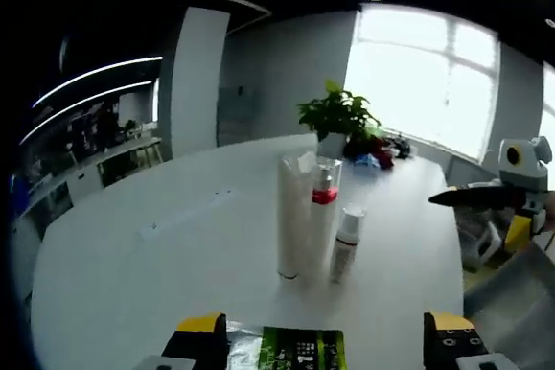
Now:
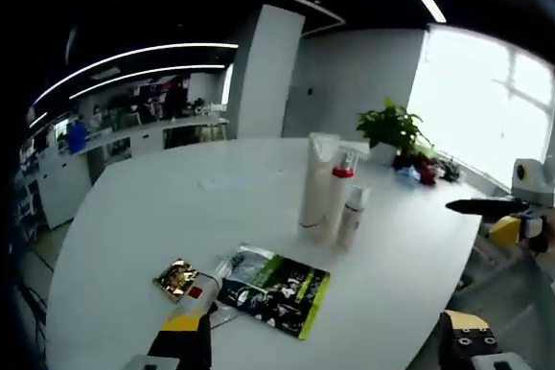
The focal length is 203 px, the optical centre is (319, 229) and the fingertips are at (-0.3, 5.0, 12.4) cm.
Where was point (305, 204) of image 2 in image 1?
[284, 249]
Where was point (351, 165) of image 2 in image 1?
[333, 182]
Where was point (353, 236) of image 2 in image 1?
[350, 269]
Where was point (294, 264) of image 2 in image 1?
[294, 333]
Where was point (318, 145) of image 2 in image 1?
[293, 166]
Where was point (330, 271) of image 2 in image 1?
[340, 328]
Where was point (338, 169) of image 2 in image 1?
[318, 191]
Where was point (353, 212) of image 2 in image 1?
[348, 247]
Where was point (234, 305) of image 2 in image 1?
out of view
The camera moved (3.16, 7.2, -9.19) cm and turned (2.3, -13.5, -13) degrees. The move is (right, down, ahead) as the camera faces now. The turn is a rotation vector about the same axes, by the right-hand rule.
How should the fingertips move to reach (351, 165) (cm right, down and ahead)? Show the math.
Same point in image 1: (333, 182)
Lens distortion: small
Corrected for the turn = (333, 182) rotated by (-2.3, 13.5, 13) degrees = (392, 198)
Shift in x = 392 − 351 = 41 px
Pixels from centre = 392 − 319 = 73 px
Depth = (focal length × move right − pixels from centre × move ahead) ÷ shift = (203 × 3.16 − 73 × (-9.19)) ÷ 41 = (641.48 − (-670.87)) ÷ 41 = 1312.35 ÷ 41 = 32.0 cm
Right of the camera ≈ 5.3 cm
Down from the camera ≈ -10.5 cm
From the fingertips = (right, down, depth) − fingertips = (5.3, -10.5, 32.0) − (-0.3, 5.0, 12.4) = (5.6, -15.5, 19.6) cm
Between the fingers? no
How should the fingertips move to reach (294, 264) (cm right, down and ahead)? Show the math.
Same point in image 1: (294, 333)
Lens distortion: too large to triangulate
Estimated depth ≈ 30.5 cm
Right of the camera = (x − centre x) × depth ÷ focal length = (294 − 319) × 30.5 ÷ 203 = -3.8 cm
Down from the camera = (y − centre y) × depth ÷ focal length = (264 − 229) × 30.5 ÷ 203 = 5.3 cm
From the fingertips = (right, down, depth) − fingertips = (-3.8, 5.3, 30.5) − (-0.3, 5.0, 12.4) = (-3.5, 0.3, 18.1) cm
Between the fingers? no
